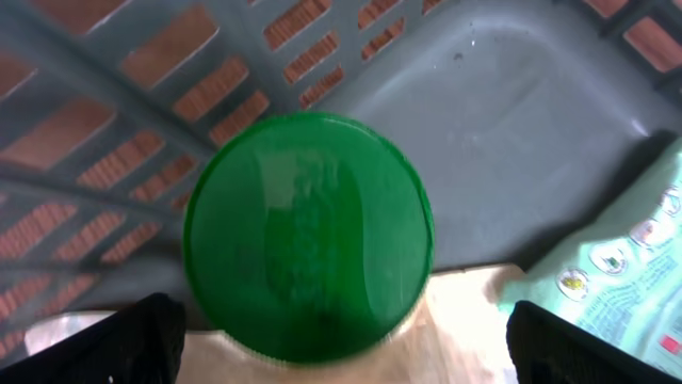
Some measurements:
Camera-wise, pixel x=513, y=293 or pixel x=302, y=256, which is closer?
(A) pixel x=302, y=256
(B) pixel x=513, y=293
(A)
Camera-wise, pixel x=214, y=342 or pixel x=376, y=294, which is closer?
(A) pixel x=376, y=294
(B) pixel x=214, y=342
(A)
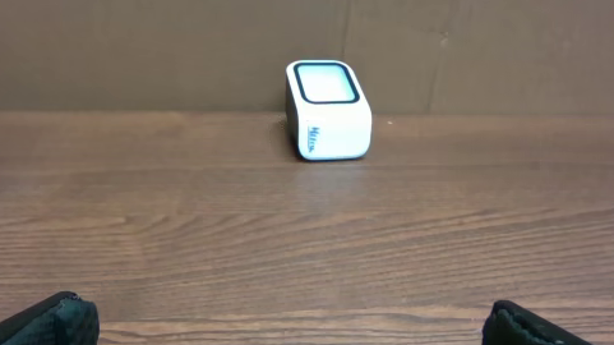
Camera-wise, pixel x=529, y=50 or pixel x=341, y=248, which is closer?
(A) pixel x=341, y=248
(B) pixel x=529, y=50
(A)
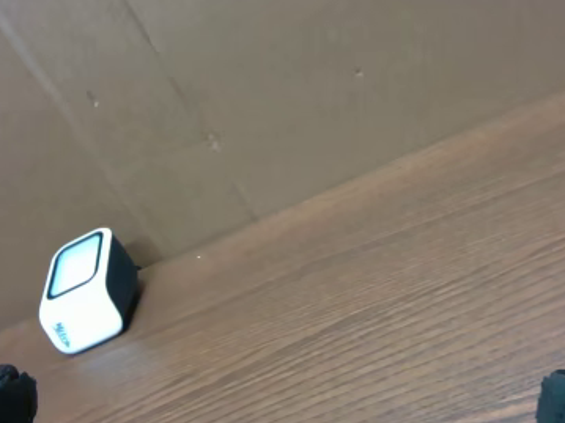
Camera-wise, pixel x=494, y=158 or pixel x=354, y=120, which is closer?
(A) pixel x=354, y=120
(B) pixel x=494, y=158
(B)
